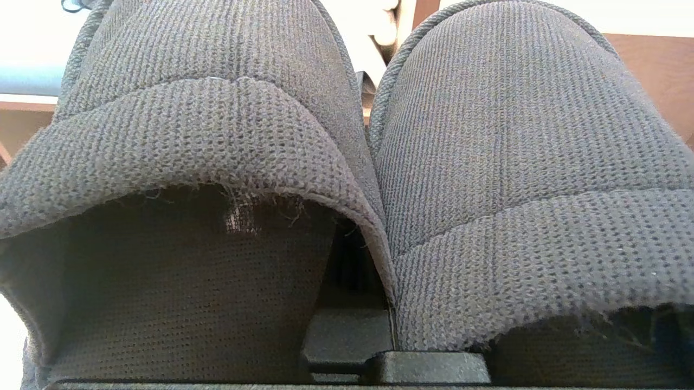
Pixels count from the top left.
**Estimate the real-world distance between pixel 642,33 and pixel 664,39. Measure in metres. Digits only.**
0.042

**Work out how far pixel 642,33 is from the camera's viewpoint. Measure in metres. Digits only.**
0.604

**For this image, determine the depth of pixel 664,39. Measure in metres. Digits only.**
0.608

